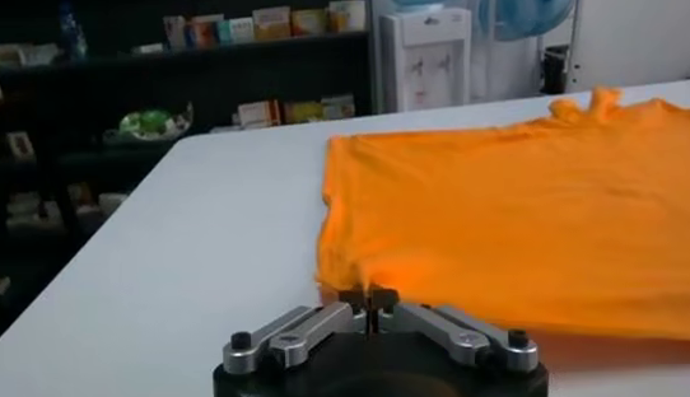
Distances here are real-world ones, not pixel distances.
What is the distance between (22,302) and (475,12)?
7.190 feet

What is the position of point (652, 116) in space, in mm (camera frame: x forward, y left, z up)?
(559, -417, 111)

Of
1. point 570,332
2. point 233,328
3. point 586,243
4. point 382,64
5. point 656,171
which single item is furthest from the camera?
point 382,64

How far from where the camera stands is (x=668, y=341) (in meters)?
0.249

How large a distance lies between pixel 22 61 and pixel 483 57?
2.026 m

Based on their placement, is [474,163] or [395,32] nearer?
[474,163]

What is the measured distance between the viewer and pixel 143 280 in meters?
0.362

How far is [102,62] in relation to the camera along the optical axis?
164.1cm

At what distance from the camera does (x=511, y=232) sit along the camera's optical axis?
36.4 centimetres

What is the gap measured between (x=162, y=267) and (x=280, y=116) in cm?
165.1

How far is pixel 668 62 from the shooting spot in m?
2.069

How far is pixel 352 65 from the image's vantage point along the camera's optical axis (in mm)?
1932

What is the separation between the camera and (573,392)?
0.226 meters

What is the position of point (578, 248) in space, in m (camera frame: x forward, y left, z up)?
(0.335, -0.188, -0.040)

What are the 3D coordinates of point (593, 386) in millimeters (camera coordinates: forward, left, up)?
(228, -137, -103)

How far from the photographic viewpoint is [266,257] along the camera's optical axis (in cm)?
37.4

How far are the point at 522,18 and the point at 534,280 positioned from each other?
60.26 inches

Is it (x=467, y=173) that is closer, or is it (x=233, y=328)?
(x=233, y=328)

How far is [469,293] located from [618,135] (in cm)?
37.8

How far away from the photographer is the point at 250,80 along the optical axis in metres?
1.937

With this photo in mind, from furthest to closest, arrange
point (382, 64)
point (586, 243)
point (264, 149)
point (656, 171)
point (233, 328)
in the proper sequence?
point (382, 64) > point (264, 149) > point (656, 171) > point (586, 243) > point (233, 328)

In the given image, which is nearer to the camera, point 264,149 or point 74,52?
point 264,149

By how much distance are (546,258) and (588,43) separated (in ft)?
6.938
